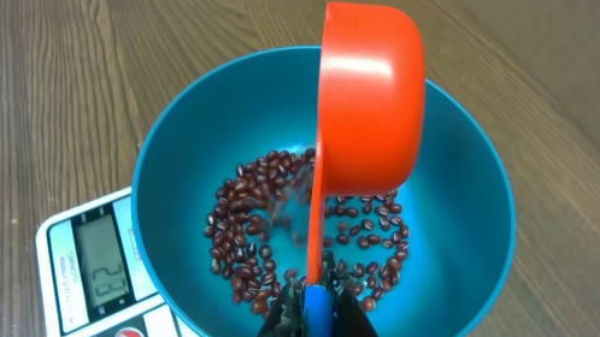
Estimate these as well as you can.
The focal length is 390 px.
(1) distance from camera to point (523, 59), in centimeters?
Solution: Roughly 39.0 centimeters.
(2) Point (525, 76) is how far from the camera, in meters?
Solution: Roughly 0.381 meters.
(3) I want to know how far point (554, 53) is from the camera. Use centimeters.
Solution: Roughly 35.5 centimeters.
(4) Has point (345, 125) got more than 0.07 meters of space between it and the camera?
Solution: Yep.
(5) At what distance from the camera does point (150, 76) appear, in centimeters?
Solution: Roughly 33.6 centimeters.
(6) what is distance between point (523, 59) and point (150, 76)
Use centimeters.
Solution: Roughly 36.5 centimeters.
